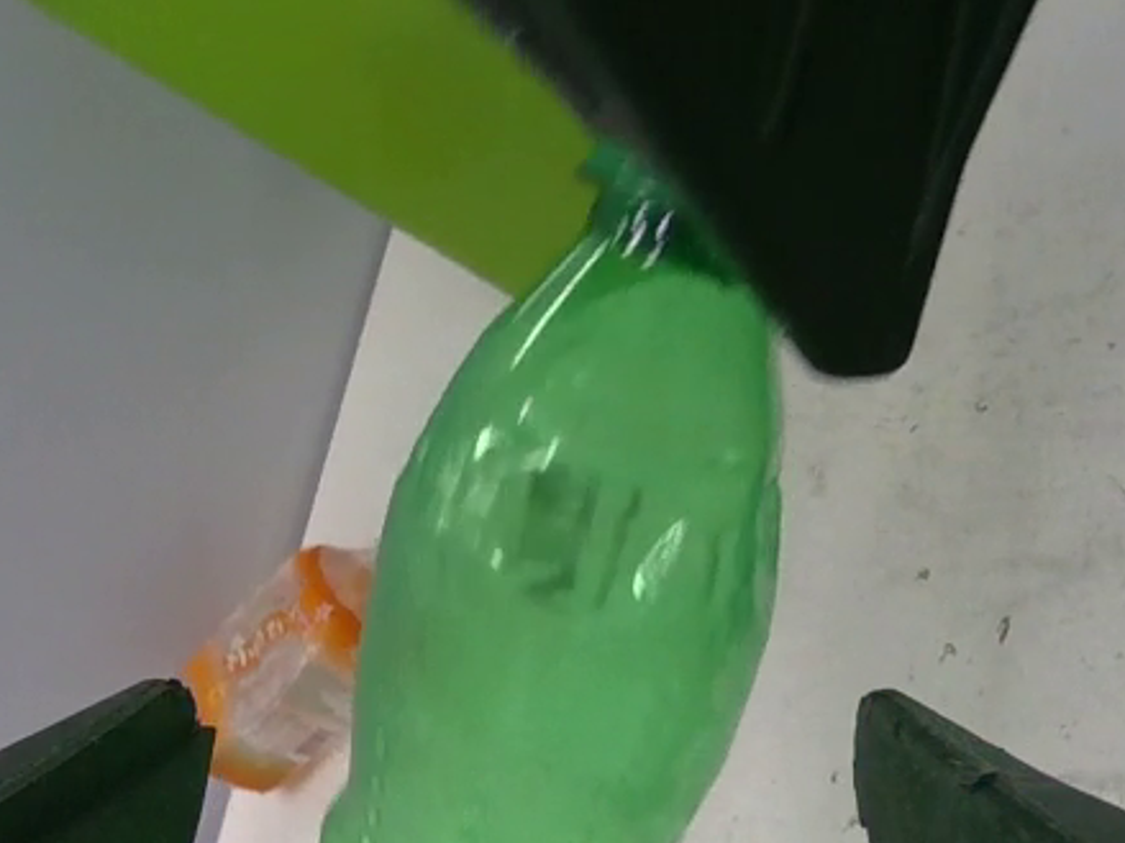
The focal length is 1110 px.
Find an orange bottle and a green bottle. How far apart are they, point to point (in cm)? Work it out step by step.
Orange bottle: at (267, 677), depth ≈ 67.8 cm
Green bottle: at (577, 549), depth ≈ 13.9 cm
Gap in the image plane ≈ 19.1 cm
Depth gap = 67.8 - 13.9 = 53.9 cm
Distance = √(gap in the image plane² + depth gap²) = √(19.1² + 53.9²) = 57.2 cm
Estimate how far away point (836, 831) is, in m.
0.46
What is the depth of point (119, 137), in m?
0.75
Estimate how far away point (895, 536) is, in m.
0.48
